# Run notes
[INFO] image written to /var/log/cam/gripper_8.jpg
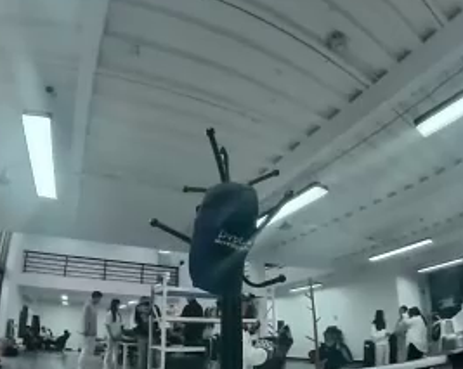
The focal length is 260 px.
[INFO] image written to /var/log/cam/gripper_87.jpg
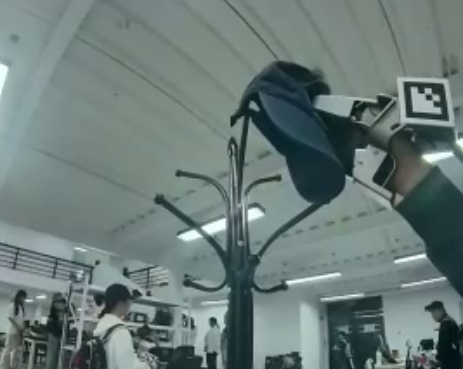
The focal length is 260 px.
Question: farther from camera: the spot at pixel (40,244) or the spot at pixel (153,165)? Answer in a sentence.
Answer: My answer is the spot at pixel (40,244).

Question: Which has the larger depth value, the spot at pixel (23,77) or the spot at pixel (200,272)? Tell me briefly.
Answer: Farther: the spot at pixel (200,272)

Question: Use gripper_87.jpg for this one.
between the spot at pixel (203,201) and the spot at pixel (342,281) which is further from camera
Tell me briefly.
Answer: Probably the spot at pixel (342,281).

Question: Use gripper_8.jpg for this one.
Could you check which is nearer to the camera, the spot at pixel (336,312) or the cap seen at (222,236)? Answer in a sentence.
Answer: The cap seen at (222,236) is closer.

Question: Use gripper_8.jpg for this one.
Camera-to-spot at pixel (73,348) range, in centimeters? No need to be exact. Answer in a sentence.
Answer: I'd say 369 centimetres.

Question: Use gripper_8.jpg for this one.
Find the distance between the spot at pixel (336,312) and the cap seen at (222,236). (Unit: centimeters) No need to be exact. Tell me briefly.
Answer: Just about 550 centimetres.

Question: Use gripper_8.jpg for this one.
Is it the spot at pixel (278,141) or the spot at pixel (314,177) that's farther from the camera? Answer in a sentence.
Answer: I'd go with the spot at pixel (314,177).

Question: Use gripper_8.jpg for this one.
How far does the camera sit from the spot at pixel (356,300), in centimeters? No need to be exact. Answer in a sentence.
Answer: It's roughly 484 centimetres from the lens.

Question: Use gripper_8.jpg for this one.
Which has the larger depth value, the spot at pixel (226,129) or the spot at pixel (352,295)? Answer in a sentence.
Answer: I'd go with the spot at pixel (352,295).

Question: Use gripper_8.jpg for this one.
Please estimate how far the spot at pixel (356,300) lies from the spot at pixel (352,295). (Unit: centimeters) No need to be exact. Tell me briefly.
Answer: Roughly 12 centimetres in a straight line.

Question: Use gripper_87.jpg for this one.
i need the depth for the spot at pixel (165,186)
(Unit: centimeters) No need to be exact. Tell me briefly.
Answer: 289 centimetres.

